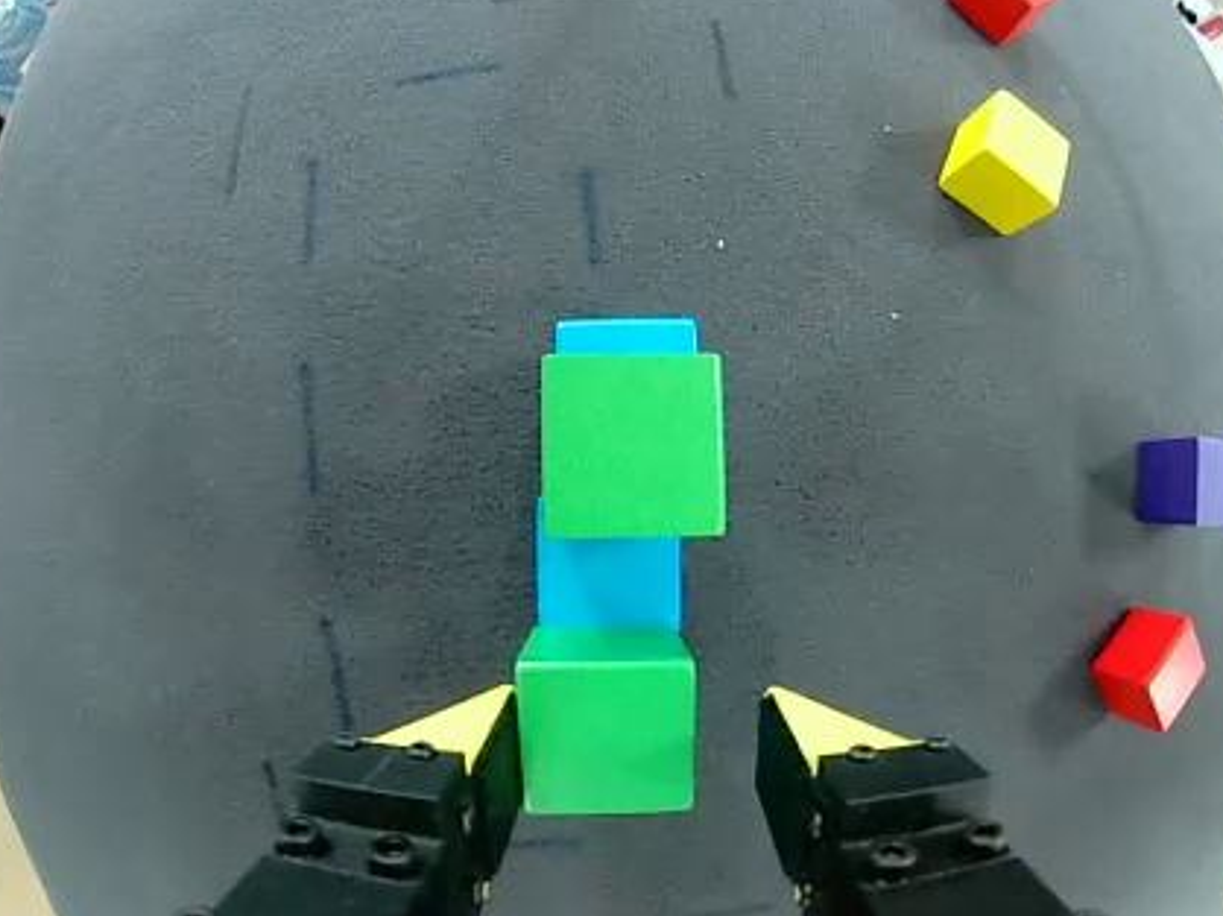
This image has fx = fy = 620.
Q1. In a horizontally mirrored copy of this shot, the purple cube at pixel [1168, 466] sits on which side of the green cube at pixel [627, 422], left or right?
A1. Left

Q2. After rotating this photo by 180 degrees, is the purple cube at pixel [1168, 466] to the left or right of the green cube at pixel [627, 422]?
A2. Left

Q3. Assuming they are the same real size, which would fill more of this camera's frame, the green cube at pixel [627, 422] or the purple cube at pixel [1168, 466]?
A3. The green cube

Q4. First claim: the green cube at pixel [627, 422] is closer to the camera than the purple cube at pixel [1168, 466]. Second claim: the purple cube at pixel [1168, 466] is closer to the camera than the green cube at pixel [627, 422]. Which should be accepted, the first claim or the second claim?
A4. The first claim

